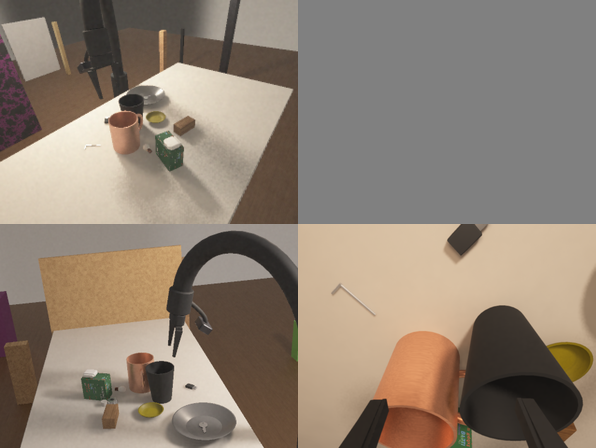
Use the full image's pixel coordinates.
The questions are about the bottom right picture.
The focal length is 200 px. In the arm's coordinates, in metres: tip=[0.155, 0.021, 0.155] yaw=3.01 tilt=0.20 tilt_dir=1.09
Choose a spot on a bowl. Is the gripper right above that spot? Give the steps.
Bowl: at (572, 358)
Going straight down, the gripper lands at: (458, 291)
Gap right in the picture ≈ 0.141 m
Gap up in the picture ≈ -0.085 m
Picture right, in the arm's axes = (cos(yaw), sin(yaw)) = (cos(3.01), sin(3.01)) = (-0.991, 0.131)
Picture up, in the arm's axes = (-sin(yaw), cos(yaw)) = (-0.131, -0.991)
Move = gap right · picture right + gap up · picture up = 0.141 · (-0.991, 0.131) + (-0.085) · (-0.131, -0.991) = (-0.129, 0.103) m
Target = tip + move = (0.155, 0.021) + (-0.129, 0.103) = (0.026, 0.124) m
Distance to move = √((-0.129)² + 0.103²) = 0.165 m
Lined up (within 0.02 m)? 0.165 ≥ 0.02, so no
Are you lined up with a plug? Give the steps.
Plug: at (465, 237)
Going straight down, the gripper lands at: (458, 291)
Gap right in the picture ≈ 0.005 m
Gap up in the picture ≈ 0.054 m
Picture right, in the arm's axes = (cos(yaw), sin(yaw)) = (cos(3.01), sin(3.01)) = (-0.991, 0.131)
Picture up, in the arm's axes = (-sin(yaw), cos(yaw)) = (-0.131, -0.991)
Move = gap right · picture right + gap up · picture up = 0.005 · (-0.991, 0.131) + 0.054 · (-0.131, -0.991) = (-0.012, -0.053) m
Target = tip + move = (0.155, 0.021) + (-0.012, -0.053) = (0.143, -0.032) m
Distance to move = √((-0.012)² + (-0.053)²) = 0.054 m
Lined up (within 0.02 m)? 0.054 ≥ 0.02, so no
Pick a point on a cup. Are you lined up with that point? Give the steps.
Cup: at (512, 356)
Going straight down, the gripper lands at: (458, 291)
Gap right in the picture ≈ 0.040 m
Gap up in the picture ≈ -0.005 m
Picture right, in the arm's axes = (cos(yaw), sin(yaw)) = (cos(3.01), sin(3.01)) = (-0.991, 0.131)
Picture up, in the arm's axes = (-sin(yaw), cos(yaw)) = (-0.131, -0.991)
Move = gap right · picture right + gap up · picture up = 0.040 · (-0.991, 0.131) + (-0.005) · (-0.131, -0.991) = (-0.039, 0.010) m
Target = tip + move = (0.155, 0.021) + (-0.039, 0.010) = (0.116, 0.031) m
Distance to move = √((-0.039)² + 0.010²) = 0.040 m
Lined up (within 0.02 m)? 0.040 ≥ 0.02, so no
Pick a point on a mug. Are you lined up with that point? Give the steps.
Mug: at (422, 387)
Going straight down, the gripper lands at: (458, 291)
Gap right in the picture ≈ -0.029 m
Gap up in the picture ≈ -0.054 m
Picture right, in the arm's axes = (cos(yaw), sin(yaw)) = (cos(3.01), sin(3.01)) = (-0.991, 0.131)
Picture up, in the arm's axes = (-sin(yaw), cos(yaw)) = (-0.131, -0.991)
Move = gap right · picture right + gap up · picture up = -0.029 · (-0.991, 0.131) + (-0.054) · (-0.131, -0.991) = (0.036, 0.050) m
Target = tip + move = (0.155, 0.021) + (0.036, 0.050) = (0.191, 0.071) m
Distance to move = √(0.036² + 0.050²) = 0.062 m
Lined up (within 0.02 m)? 0.062 ≥ 0.02, so no
